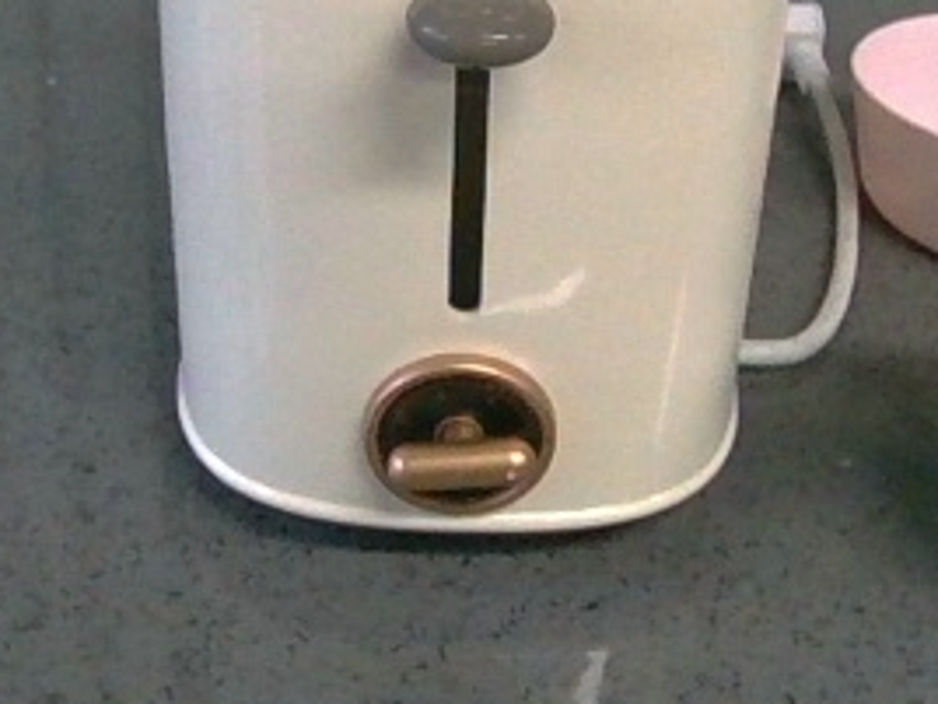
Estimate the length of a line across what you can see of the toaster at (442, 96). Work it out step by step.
True span ≈ 11.7 cm
Edge pixels: (166, 96), (775, 96)
Span in pixels = 775 − 166 = 609 px
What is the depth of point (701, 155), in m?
0.262
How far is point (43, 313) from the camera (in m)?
0.398
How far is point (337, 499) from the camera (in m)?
0.295
